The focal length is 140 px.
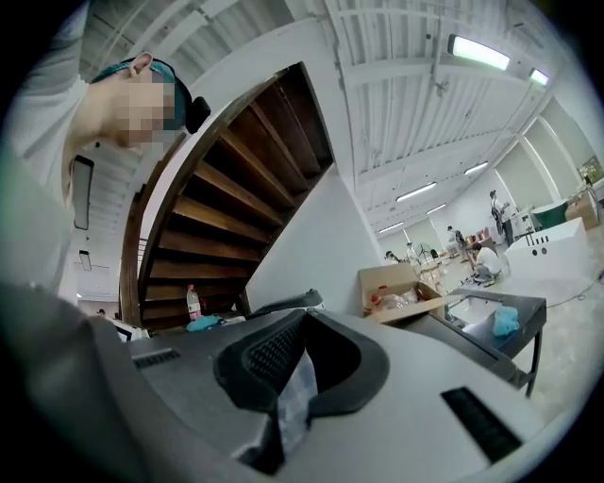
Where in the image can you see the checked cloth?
[297, 401]

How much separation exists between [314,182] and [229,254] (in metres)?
1.30

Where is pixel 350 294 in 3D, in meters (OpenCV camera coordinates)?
(0.493, 0.596, 1.469)

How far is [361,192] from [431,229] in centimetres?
408.5

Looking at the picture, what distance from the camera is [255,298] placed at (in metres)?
1.79

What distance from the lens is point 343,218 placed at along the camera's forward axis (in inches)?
65.14

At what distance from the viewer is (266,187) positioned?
126.3 centimetres

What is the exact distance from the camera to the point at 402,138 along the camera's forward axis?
1.63 meters

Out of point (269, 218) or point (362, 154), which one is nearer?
point (269, 218)

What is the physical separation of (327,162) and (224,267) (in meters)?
1.81

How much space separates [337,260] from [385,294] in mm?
742

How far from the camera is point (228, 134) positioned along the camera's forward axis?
74.6 cm

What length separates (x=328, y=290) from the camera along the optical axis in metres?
1.54

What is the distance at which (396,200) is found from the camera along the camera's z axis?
9.906ft

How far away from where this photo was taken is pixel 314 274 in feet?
5.31

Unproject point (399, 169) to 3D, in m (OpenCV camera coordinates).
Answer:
(1.667, -1.263, 2.110)

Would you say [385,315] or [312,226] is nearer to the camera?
[385,315]

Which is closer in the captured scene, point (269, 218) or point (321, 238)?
point (269, 218)
